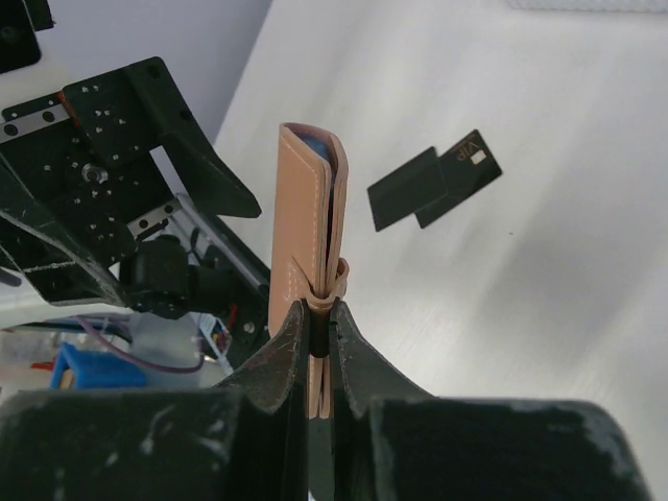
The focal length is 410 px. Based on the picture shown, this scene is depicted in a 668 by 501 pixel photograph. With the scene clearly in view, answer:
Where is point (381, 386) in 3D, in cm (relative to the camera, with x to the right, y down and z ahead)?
(0.9, 2.4, 7.5)

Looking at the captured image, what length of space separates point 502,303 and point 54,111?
320 millimetres

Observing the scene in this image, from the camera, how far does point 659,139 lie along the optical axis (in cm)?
25.9

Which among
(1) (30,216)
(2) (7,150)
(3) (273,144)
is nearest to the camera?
(1) (30,216)

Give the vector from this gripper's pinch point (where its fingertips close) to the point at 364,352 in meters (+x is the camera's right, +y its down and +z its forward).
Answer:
(0.011, 0.003, -0.053)

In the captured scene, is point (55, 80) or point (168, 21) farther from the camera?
point (168, 21)

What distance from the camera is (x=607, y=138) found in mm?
279

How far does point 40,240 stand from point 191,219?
506 mm

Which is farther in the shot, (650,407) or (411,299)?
(411,299)

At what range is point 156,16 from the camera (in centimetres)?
64.6

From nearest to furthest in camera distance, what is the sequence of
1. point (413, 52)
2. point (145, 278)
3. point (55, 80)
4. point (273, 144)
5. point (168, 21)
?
1. point (55, 80)
2. point (413, 52)
3. point (145, 278)
4. point (273, 144)
5. point (168, 21)

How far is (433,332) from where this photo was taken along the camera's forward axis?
1.135 feet

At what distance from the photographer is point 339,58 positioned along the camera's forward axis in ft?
1.68

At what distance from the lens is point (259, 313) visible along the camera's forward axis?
1.680 feet

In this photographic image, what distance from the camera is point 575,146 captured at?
293mm

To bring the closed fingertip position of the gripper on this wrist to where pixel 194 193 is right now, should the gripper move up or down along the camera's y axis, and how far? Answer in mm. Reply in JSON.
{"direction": "up", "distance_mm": 60}

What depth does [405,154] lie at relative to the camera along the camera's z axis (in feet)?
1.33

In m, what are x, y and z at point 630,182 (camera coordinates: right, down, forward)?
(0.194, -0.047, 0.265)

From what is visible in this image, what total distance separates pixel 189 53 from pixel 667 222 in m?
0.72

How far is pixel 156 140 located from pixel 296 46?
40.0 centimetres

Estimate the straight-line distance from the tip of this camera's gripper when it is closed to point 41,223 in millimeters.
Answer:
146

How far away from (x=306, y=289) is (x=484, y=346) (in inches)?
8.82

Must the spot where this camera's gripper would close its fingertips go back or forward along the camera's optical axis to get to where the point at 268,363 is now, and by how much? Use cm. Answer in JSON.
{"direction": "back", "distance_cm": 6.1}

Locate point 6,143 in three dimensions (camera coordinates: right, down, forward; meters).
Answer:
(-0.175, -0.059, 0.216)

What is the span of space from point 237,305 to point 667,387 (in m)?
0.45

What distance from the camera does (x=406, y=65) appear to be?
1.402ft

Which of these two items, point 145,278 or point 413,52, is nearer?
point 413,52
